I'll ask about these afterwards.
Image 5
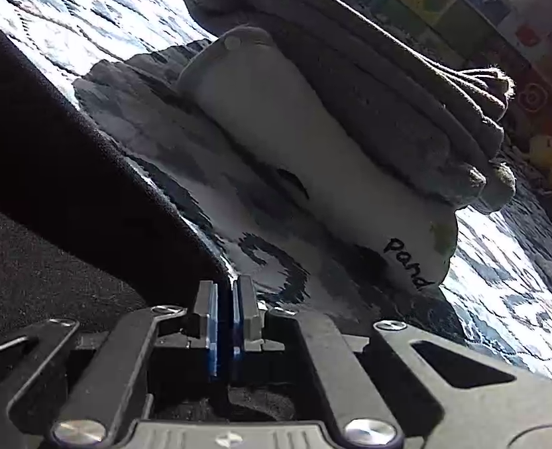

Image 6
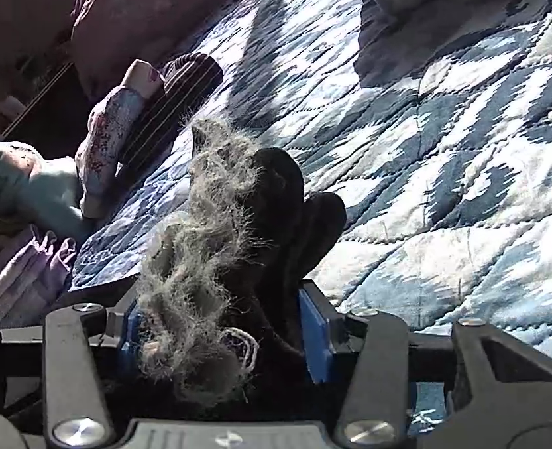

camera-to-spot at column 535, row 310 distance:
14.4 centimetres
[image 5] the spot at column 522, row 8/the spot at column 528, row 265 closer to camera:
the spot at column 528, row 265
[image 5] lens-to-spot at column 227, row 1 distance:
29.7 centimetres
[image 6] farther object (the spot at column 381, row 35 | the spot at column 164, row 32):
the spot at column 164, row 32
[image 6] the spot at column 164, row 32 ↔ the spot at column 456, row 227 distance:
122.1 centimetres
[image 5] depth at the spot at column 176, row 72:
31.2 centimetres
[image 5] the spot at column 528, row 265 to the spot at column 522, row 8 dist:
118.0 centimetres
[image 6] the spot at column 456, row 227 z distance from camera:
19.3 centimetres
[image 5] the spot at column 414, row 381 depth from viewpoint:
7.4 centimetres
